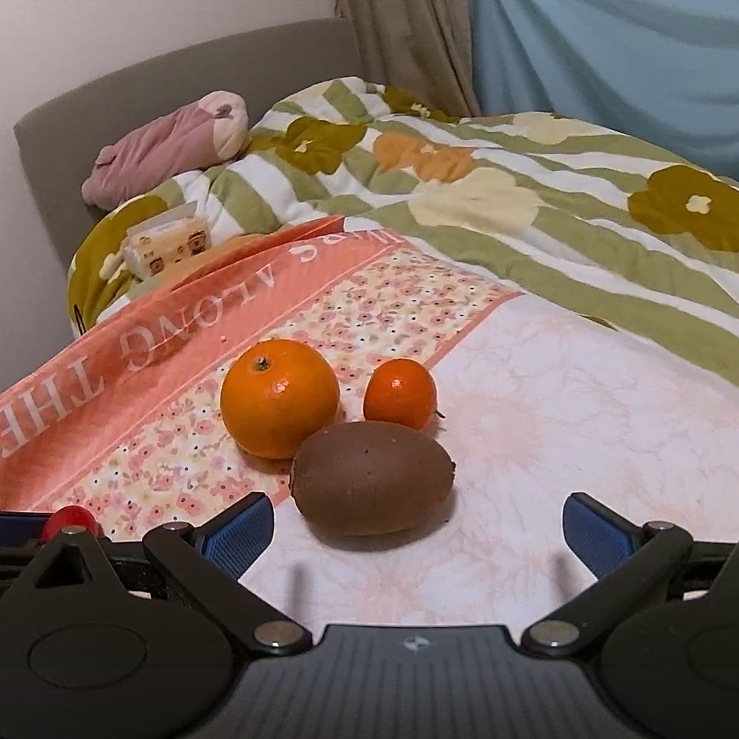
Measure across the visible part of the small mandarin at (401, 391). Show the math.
Real size ~ 3.2 cm
Edges: (367, 385), (437, 399)
Apparent size = sqrt((437 - 367)**2 + (399 - 385)**2) = 71 px
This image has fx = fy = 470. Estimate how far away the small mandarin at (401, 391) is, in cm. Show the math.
Distance from the camera = focal length * real size / apparent size = 470 * 3.2 / 71 = 21.2 cm
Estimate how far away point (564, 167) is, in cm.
87.0
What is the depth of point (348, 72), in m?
1.300
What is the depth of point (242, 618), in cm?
6.1
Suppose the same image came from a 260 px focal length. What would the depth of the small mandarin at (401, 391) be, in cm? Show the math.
Distance from the camera = focal length * real size / apparent size = 260 * 3.2 / 71 = 11.7 cm
